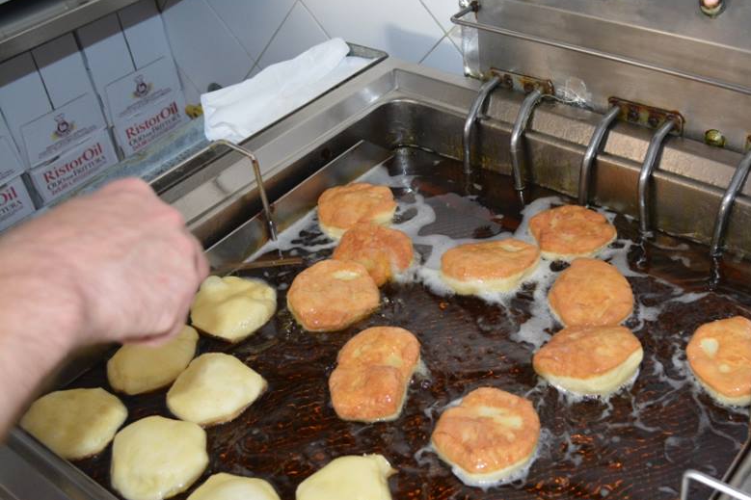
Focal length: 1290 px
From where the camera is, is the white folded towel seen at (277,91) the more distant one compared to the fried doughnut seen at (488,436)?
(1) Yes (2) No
(1) Yes

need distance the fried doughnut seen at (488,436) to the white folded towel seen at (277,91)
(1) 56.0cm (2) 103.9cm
(1) 56.0cm

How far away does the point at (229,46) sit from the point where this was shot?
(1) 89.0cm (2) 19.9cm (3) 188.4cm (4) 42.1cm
(3) 188.4cm

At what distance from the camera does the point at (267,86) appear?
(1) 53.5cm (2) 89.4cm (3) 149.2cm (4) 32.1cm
(3) 149.2cm

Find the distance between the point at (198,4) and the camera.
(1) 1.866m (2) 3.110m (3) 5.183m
(1) 1.866m

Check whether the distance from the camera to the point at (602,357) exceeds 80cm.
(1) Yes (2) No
(1) Yes

